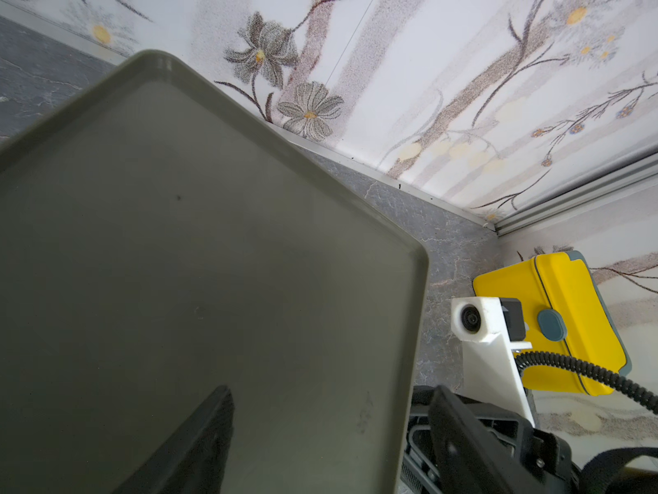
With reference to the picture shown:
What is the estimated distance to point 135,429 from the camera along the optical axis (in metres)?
0.10

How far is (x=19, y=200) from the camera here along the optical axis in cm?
10.2

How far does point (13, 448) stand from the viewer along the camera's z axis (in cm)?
8.5

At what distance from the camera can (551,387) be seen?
0.47 meters

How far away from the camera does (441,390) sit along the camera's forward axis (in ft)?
0.30

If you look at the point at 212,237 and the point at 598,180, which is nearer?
the point at 212,237

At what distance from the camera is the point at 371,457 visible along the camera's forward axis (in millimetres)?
133

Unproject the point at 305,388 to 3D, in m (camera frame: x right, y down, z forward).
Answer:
(-0.011, 0.062, 0.129)

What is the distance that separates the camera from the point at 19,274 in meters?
0.10

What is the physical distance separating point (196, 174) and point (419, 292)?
142mm

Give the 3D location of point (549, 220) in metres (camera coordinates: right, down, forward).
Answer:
(0.542, -0.062, 0.679)

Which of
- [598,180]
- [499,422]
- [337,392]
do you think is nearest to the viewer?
[337,392]

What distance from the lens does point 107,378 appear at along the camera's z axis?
0.328 ft

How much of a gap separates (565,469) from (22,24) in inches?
23.43

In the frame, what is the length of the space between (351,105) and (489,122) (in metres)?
0.25

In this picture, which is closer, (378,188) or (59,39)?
(59,39)

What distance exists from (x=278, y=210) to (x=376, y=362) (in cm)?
9.4
